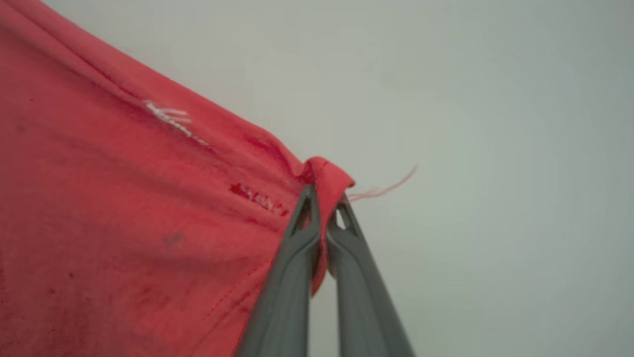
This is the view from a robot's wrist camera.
What is the distance between the camera and the spot at x=570, y=281?
roughly 28 cm

Range to the spot at x=620, y=354?
roughly 29 cm

Check whether the spot at x=543, y=320 lies at a greater depth than the spot at x=512, y=0.
yes

depth of the spot at x=550, y=96
roughly 26 cm

Depth to the spot at x=406, y=121, please.
roughly 26 cm

